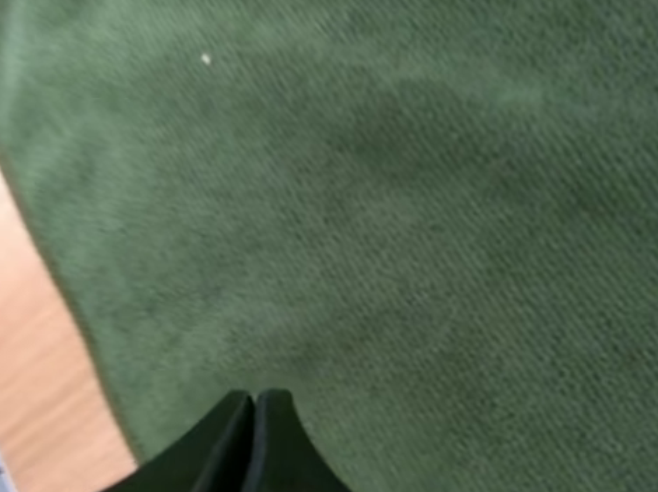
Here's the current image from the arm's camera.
The distance between the camera and pixel (349, 396) comes out to 149 millimetres.
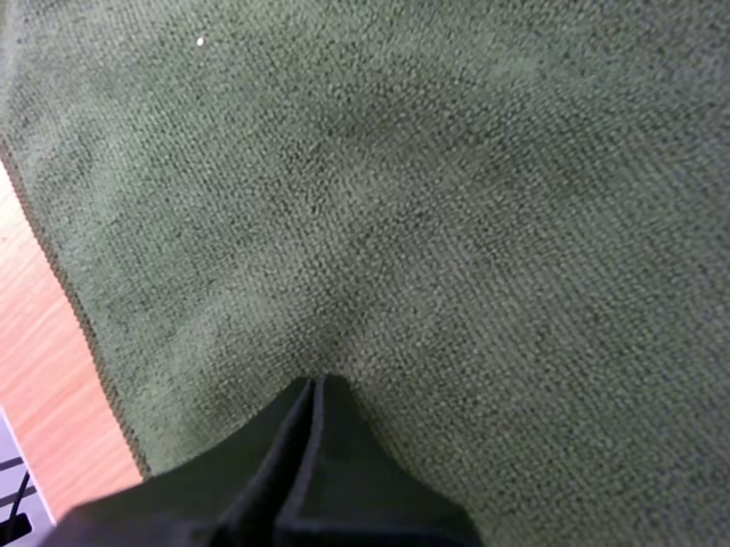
The distance between the camera and pixel (88, 115) comes out to 152 millimetres.
